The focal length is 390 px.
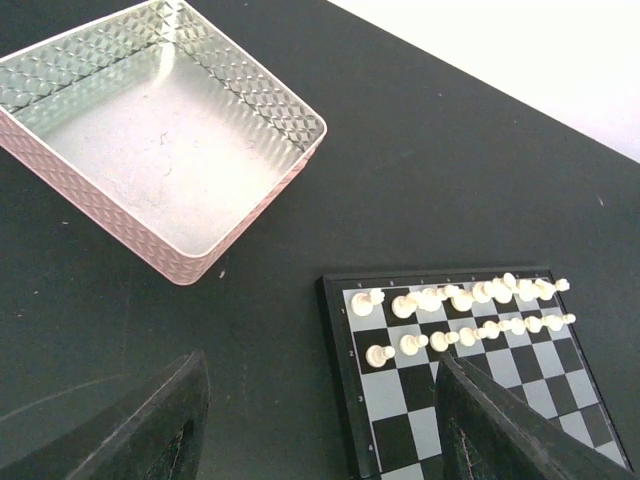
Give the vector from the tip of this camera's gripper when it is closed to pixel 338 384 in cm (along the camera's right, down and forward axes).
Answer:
(1.1, 6.8, 18.4)

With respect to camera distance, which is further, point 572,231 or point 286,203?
point 572,231

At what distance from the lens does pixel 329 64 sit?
0.445 metres

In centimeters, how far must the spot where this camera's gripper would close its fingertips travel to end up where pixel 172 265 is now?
18.2

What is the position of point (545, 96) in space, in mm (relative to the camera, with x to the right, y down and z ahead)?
(363, -237, 630)

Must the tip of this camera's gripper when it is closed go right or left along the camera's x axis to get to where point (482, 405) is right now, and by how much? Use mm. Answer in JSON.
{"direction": "right", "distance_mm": 28}

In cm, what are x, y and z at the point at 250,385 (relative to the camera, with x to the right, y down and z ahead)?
(-4.8, 9.6, 26.3)

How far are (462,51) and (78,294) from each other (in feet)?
1.919

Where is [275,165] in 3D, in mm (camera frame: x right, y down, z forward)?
(-41, -68, 346)

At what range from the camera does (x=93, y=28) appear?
27.6 cm

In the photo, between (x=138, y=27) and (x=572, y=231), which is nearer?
(x=138, y=27)

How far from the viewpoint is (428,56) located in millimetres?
545

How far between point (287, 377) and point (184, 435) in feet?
0.657

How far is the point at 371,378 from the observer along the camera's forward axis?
0.285 meters

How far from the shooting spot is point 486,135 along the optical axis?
0.517 m

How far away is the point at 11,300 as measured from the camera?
8.97 inches

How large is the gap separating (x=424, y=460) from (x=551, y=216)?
36.8 cm

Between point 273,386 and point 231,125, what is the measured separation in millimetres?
221

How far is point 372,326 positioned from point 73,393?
0.653 ft

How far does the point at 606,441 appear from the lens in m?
0.355

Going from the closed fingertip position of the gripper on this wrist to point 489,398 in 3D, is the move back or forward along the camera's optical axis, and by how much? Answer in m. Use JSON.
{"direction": "back", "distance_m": 0.027}

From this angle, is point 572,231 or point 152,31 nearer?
point 152,31

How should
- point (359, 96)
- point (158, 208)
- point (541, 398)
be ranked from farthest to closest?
1. point (359, 96)
2. point (541, 398)
3. point (158, 208)

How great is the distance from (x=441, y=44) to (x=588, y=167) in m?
0.297

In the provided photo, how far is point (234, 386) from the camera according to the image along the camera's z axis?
0.258m

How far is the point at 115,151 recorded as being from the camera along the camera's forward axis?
29.2cm

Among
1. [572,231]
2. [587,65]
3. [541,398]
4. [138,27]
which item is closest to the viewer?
[138,27]
